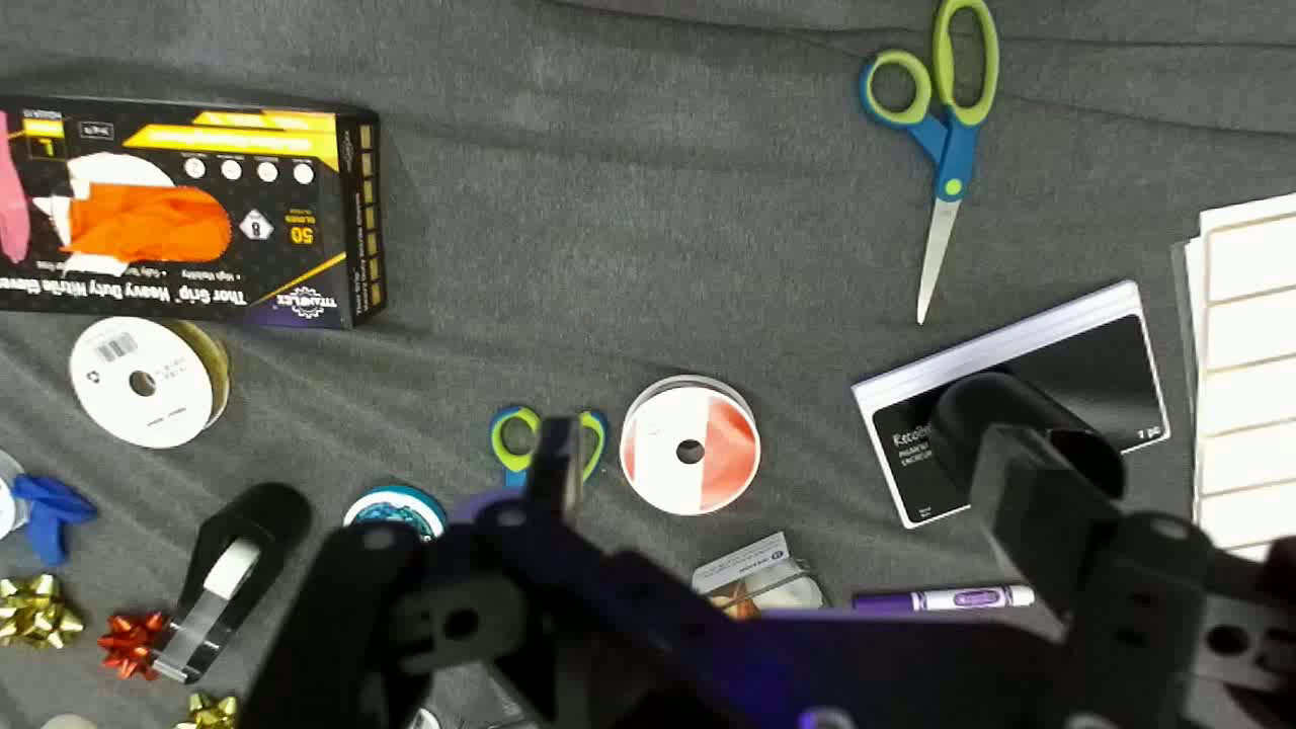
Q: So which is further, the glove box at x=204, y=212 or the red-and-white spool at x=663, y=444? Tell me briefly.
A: I'd go with the red-and-white spool.
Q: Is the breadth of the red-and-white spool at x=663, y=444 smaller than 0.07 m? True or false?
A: false
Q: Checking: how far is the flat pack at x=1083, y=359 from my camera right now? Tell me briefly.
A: Approximately 0.503 m.
